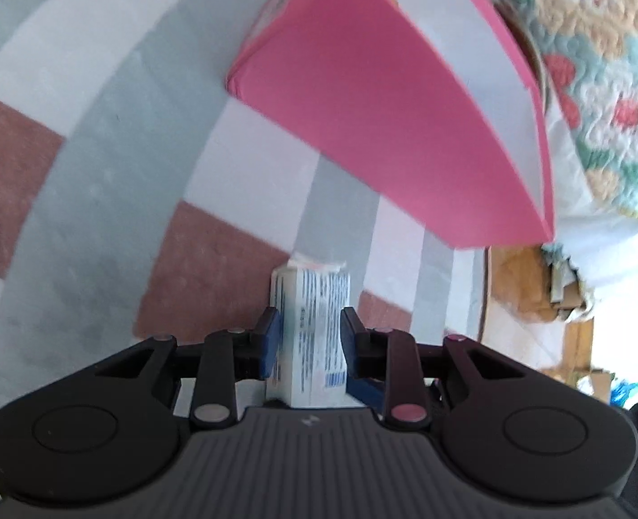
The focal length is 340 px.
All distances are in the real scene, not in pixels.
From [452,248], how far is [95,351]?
0.32 m

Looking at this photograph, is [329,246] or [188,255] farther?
[329,246]

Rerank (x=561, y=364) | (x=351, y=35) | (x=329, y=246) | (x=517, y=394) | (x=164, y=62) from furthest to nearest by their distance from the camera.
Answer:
(x=561, y=364), (x=329, y=246), (x=164, y=62), (x=351, y=35), (x=517, y=394)

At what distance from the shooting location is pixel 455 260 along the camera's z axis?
0.33m

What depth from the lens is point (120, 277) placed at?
0.12 meters

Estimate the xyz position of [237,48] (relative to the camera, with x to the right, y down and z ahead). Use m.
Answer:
(-0.049, -0.127, 0.170)

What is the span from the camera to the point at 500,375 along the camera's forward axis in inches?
3.13

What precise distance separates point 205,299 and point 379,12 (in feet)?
0.47

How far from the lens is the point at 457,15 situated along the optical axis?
0.807 feet

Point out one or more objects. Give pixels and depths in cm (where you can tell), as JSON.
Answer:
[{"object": "pink box", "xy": [373, 118], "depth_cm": 16.5}, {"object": "white packet", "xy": [314, 284], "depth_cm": 15.5}, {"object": "checked cloth", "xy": [81, 185], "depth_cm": 11.4}, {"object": "floral quilt", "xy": [597, 73]}]

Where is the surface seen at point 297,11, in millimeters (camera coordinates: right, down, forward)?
(-8, -100, 109)

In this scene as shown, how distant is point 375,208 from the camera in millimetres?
243

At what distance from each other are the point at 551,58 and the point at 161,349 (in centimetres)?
44.3

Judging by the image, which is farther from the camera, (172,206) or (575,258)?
(575,258)

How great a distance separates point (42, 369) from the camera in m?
0.10

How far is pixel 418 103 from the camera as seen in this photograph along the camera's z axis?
0.14 m

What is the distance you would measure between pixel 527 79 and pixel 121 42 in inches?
15.50

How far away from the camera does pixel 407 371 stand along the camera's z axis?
0.259ft
